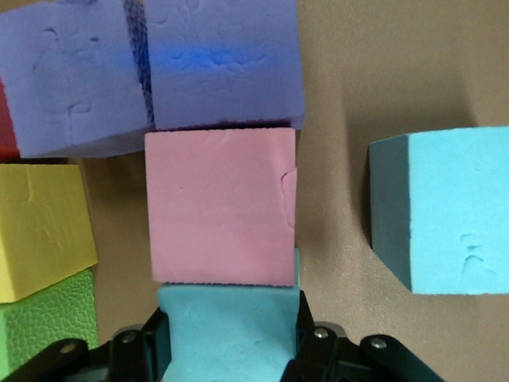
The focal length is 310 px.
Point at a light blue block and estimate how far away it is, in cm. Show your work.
Position in the image: (228, 330)
Endpoints: (169, 321), (297, 315)
Apparent span = sqrt((297 - 169)**2 + (321 - 315)**2) = 128 px
Actual span ~ 5.4 cm
Depth = focal length * actual span / apparent span = 310 * 5.4 / 128 = 13.1 cm
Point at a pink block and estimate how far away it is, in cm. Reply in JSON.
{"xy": [220, 208], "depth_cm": 12.2}
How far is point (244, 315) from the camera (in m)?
0.125
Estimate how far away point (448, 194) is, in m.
0.113
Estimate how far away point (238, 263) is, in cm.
12.4
